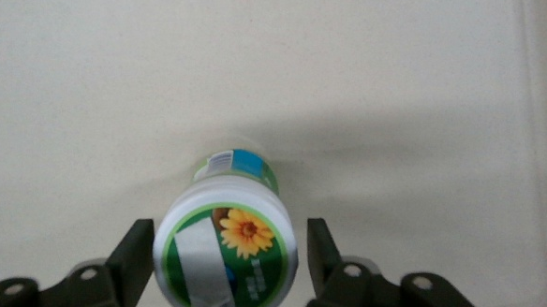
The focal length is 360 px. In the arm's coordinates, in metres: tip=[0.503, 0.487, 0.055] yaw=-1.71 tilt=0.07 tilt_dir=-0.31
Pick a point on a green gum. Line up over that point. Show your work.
Green gum: pixel (229, 255)
Spot straight below the gripper: (231, 229)
Error right in the image ~ 0.000 m
Error up in the image ~ -0.001 m
Image right, in the arm's axes = (cos(yaw), sin(yaw)) = (cos(-1.71), sin(-1.71)) = (-0.139, -0.990)
Image up, in the arm's axes = (-sin(yaw), cos(yaw)) = (0.990, -0.139)
Move = error right * image right + error up * image up = 0.000 * (-0.139, -0.990) + (-0.001) * (0.990, -0.139) = (-0.001, 0.000) m
Target = tip + move = (0.503, 0.487) + (-0.001, 0.000) = (0.502, 0.487) m
Length of the move = sqrt((-0.001)**2 + 0.000**2) = 0.001 m
Lined up before the move (within 0.02 m)? 0.001 < 0.02, so yes
